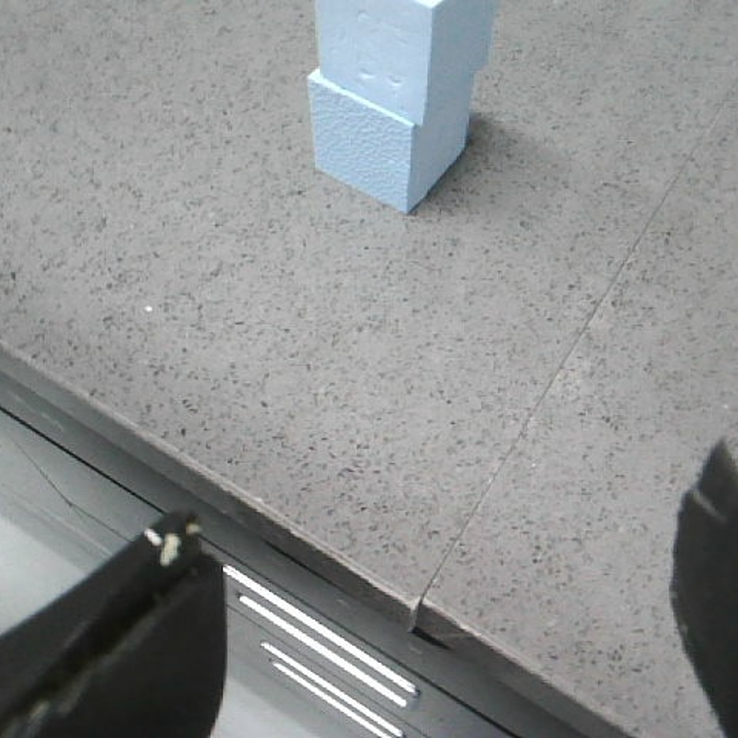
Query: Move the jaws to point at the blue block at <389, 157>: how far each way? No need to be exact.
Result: Left: 24 millimetres, up: 29 millimetres.
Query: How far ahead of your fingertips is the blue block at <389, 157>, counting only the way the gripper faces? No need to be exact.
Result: About 285 millimetres.
